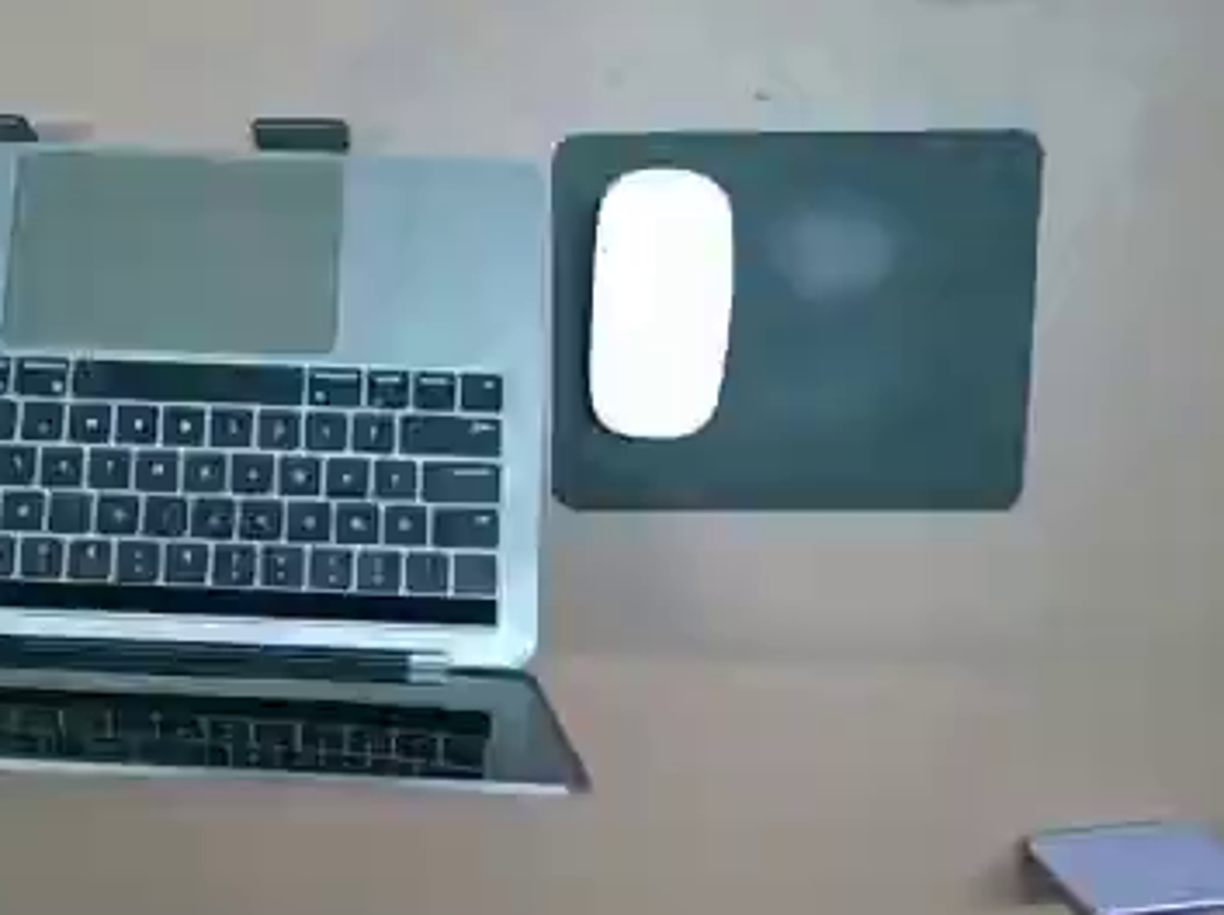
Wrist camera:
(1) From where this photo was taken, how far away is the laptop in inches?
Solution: Roughly 21.0 inches.
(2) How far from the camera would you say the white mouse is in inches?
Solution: Roughly 22.1 inches.
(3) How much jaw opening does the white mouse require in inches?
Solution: Roughly 2.2 inches.
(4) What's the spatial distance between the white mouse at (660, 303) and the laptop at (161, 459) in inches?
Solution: Roughly 8.5 inches.
